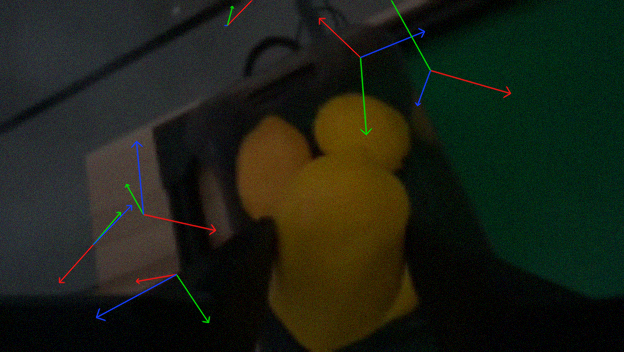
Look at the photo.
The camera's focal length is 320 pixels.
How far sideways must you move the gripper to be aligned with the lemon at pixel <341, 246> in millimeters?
Left 2 mm.

